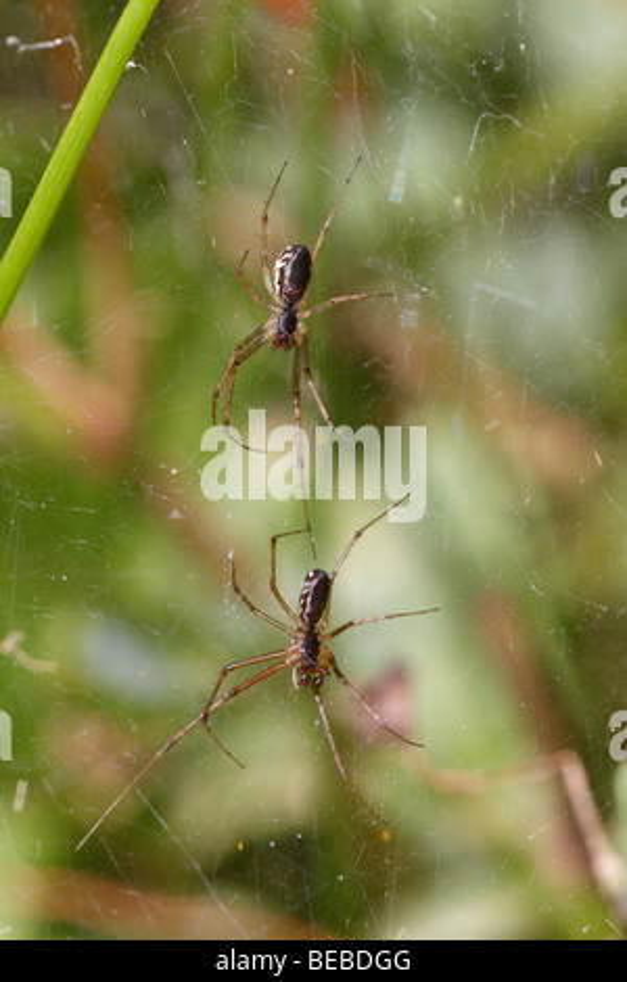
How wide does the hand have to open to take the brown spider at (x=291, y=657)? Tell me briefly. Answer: 14 millimetres
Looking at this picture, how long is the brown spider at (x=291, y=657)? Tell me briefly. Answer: close to 24 millimetres
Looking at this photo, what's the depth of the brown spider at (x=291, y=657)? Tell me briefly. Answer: Somewhere near 94 millimetres.
